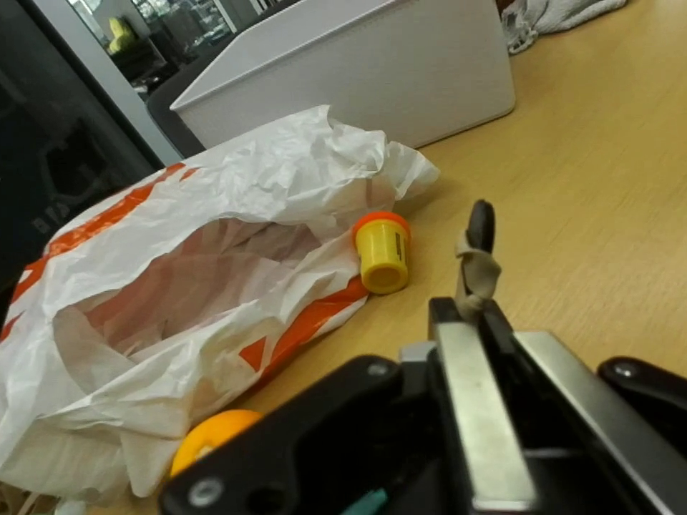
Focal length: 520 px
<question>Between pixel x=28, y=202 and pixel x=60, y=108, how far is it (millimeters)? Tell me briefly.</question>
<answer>From pixel x=60, y=108 to pixel x=28, y=202 it is 561 mm.</answer>
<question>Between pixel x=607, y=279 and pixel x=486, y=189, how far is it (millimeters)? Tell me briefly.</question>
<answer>From pixel x=486, y=189 to pixel x=607, y=279 it is 168 mm.</answer>
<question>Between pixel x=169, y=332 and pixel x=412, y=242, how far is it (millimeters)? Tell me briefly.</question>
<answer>From pixel x=412, y=242 to pixel x=169, y=332 it is 270 mm.</answer>
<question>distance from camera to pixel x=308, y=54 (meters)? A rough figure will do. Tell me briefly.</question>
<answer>In camera coordinates, pixel x=308, y=54 has a depth of 0.54 m.</answer>
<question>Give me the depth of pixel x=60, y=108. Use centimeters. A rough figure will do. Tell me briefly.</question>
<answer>The distance between the lens and pixel x=60, y=108 is 305 cm.</answer>
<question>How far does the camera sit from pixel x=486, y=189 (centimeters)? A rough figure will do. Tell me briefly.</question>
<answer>The distance between the lens and pixel x=486, y=189 is 48 cm.</answer>
